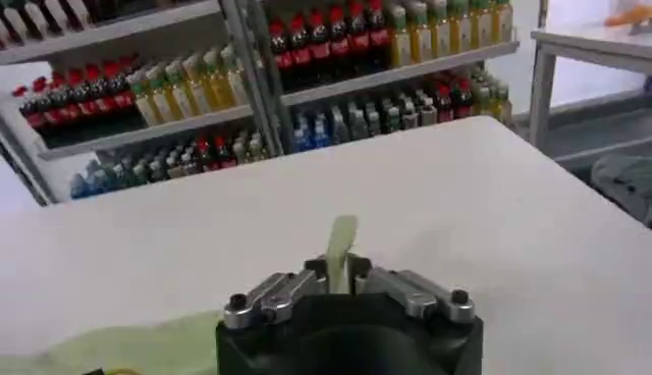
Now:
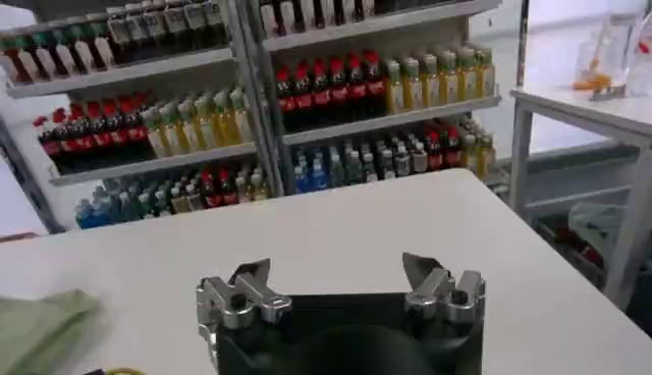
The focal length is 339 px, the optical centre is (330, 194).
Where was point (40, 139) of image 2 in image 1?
[21, 110]
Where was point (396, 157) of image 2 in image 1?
[404, 115]
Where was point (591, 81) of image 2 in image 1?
[629, 12]
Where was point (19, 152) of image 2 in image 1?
[6, 126]
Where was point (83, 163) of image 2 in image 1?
[70, 135]
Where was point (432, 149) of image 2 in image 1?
[442, 104]
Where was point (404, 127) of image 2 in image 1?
[412, 82]
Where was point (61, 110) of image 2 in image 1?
[42, 78]
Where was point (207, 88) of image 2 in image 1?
[196, 46]
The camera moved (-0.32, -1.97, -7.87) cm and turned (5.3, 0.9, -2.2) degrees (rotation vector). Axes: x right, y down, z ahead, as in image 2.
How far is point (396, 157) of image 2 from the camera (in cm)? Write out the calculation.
In image 1: (404, 115)
Lens distortion: small
With the camera's turn undone = (404, 115) rotated by (-5.3, -0.9, 2.2) degrees = (400, 150)
Parallax in y = 150 - 157 = -7 px, too small to triangulate
Estimated depth ≈ 140.2 cm
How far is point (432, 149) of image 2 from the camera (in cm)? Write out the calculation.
In image 1: (442, 104)
Lens distortion: small
With the camera's turn undone = (442, 104) rotated by (-5.3, -0.9, 2.2) degrees = (437, 141)
Parallax in y = 141 - 149 = -8 px, too small to triangulate
Estimated depth ≈ 140.4 cm
